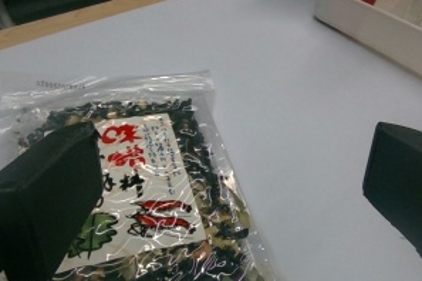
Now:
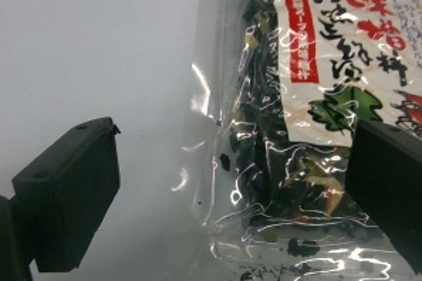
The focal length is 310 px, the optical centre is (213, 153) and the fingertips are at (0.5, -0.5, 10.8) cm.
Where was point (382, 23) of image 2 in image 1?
[129, 149]
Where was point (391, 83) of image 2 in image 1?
[128, 198]
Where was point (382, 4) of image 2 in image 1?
[133, 132]
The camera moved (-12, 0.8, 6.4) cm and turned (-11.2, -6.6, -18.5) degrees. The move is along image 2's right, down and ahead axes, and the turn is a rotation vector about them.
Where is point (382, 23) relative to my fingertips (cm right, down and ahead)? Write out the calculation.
In image 1: (129, 149)
Lens distortion: small
Corrected for the turn = (129, 149) rotated by (11.2, 6.6, 18.5) degrees = (179, 68)
Disparity in x = 179 − 382 = -203 px
Pixels from centre = 179 − 213 = -34 px
Depth = (focal length × move right − pixels from centre × move ahead) / disparity = (310 × (-12) − (-34) × 6.4) / (-203) = (-3720 − (-217.6)) / (-203) = -3502.4 / (-203) = 17.3 cm
Right of the camera ≈ 9.6 cm
Down from the camera ≈ -7.3 cm
Offset = (right, down, depth) − fingertips = (9.6, -7.3, 17.3) − (0.5, -0.5, 10.8) = (9.1, -6.8, 6.5) cm
Between the fingers? no
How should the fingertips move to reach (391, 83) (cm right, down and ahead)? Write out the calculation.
In image 1: (128, 198)
Lens distortion: small
Corrected for the turn = (128, 198) rotated by (11.2, 6.6, 18.5) degrees = (165, 115)
Disparity in x = 165 − 391 = -226 px
Pixels from centre = 165 − 213 = -48 px
Depth = (focal length × move right − pixels from centre × move ahead) / disparity = (310 × (-12) − (-48) × 6.4) / (-226) = (-3720 − (-307.2)) / (-226) = -3412.8 / (-226) = 15.1 cm
Right of the camera ≈ 8.8 cm
Down from the camera ≈ -3.5 cm
Offset = (right, down, depth) − fingertips = (8.8, -3.5, 15.1) − (0.5, -0.5, 10.8) = (8.3, -3.0, 4.3) cm
Between the fingers? no
